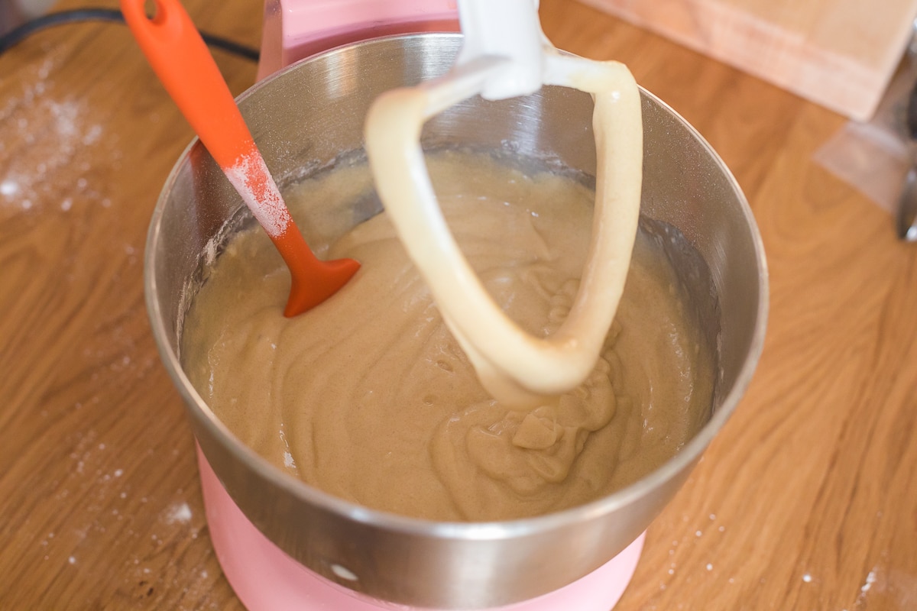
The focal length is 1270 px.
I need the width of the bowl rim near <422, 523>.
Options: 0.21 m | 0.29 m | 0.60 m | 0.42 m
0.21 m
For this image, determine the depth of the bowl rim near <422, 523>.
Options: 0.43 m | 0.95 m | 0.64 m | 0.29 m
0.43 m
